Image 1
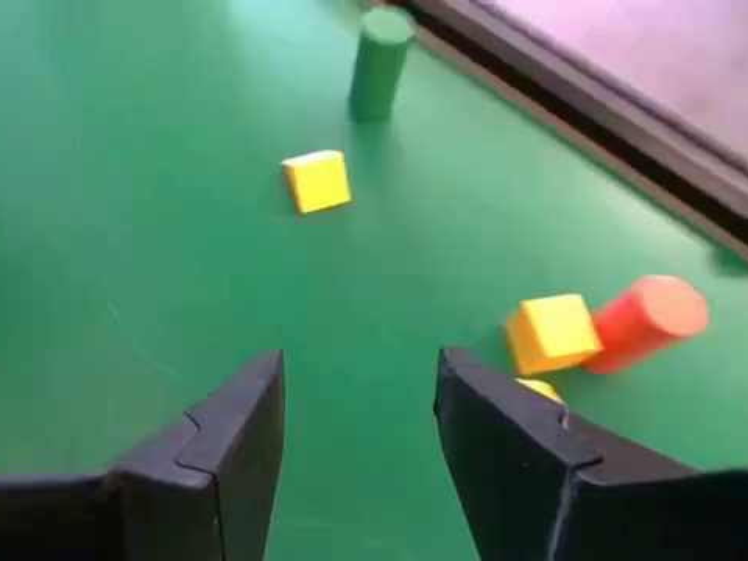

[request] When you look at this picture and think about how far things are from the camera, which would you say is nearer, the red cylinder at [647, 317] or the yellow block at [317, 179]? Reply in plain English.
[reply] The red cylinder, it seems.
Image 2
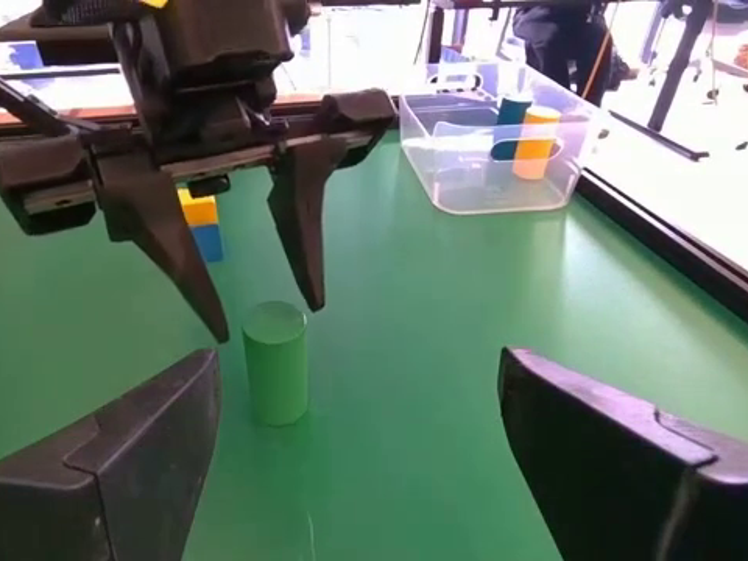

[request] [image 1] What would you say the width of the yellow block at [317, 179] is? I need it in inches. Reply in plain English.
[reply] About 1.3 in.
